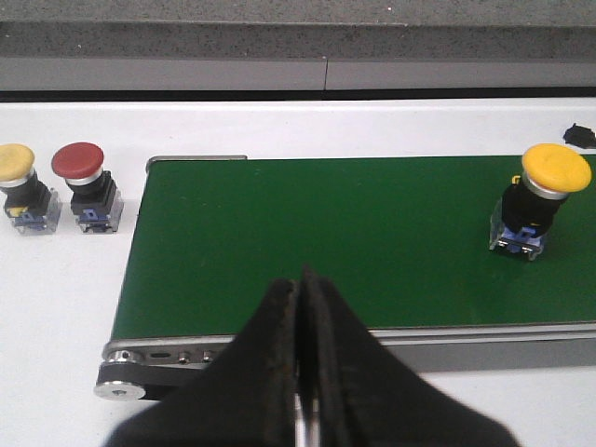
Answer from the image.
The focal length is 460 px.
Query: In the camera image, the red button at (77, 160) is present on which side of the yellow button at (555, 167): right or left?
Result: left
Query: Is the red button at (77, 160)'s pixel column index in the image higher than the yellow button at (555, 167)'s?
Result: no
